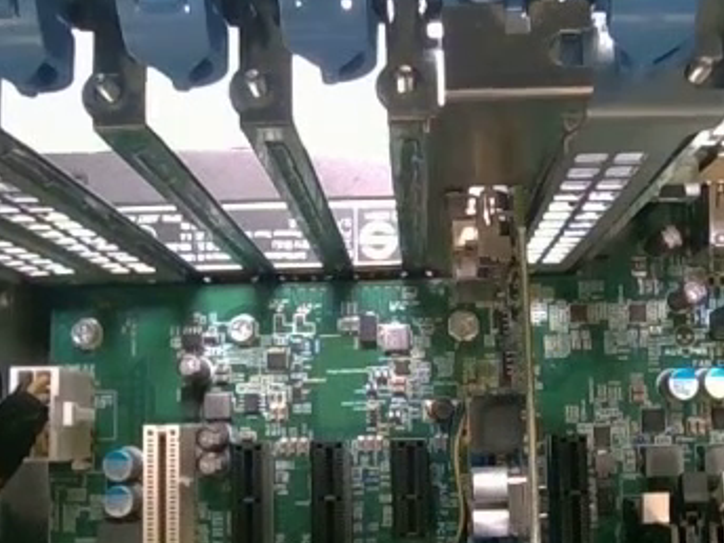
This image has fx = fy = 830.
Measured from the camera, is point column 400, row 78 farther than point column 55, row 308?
No.
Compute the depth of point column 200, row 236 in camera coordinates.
19.4 cm.
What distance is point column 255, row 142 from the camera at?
12.5 cm.
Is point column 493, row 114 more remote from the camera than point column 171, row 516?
No.
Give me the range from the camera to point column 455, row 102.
11.4 cm.
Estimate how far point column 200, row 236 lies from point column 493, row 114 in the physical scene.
9.6 cm.
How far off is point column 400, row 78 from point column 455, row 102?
0.8 cm.
